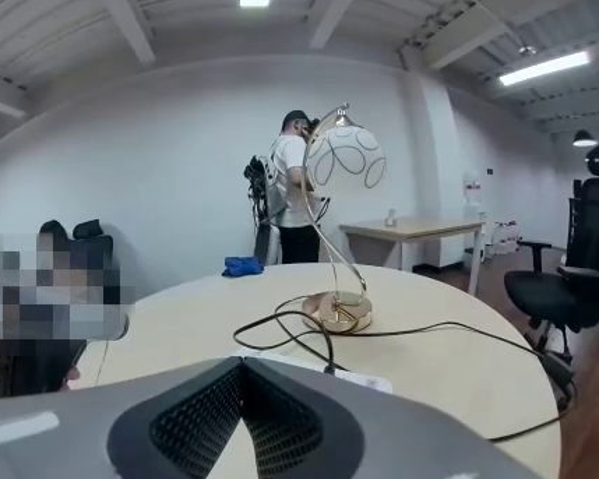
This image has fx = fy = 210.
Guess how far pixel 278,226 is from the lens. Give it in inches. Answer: 53.4 inches.
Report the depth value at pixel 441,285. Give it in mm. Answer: 537 millimetres.
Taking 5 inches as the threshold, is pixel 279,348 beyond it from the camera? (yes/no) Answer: Yes.
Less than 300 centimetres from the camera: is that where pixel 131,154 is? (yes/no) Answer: Yes.
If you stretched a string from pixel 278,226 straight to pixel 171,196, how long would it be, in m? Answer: 1.127 metres.
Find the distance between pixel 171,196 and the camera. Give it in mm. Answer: 1689 millimetres.
